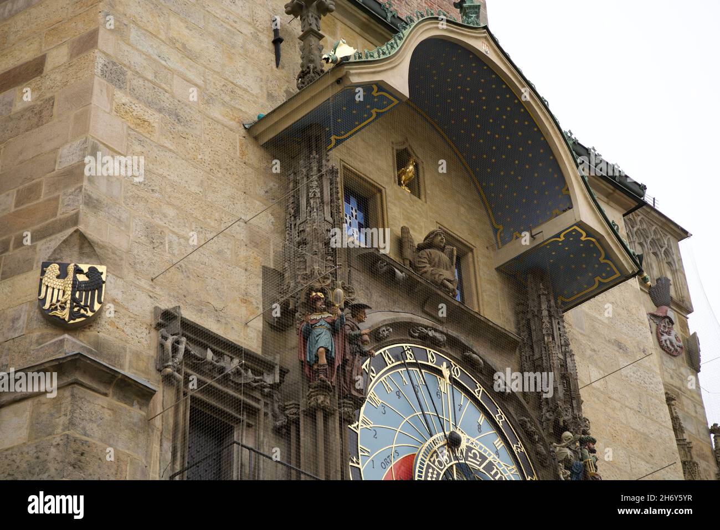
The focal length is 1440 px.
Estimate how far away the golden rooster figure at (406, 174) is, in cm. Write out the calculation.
Edges: (412, 157), (403, 189)
Physical size ≈ 31.0 cm
Size in the image = √((412 - 403)² + (189 - 157)²) = 33 px
Depth = focal length · physical size / size in the image = 1440 · 31.0 / 33 = 1352.7 cm
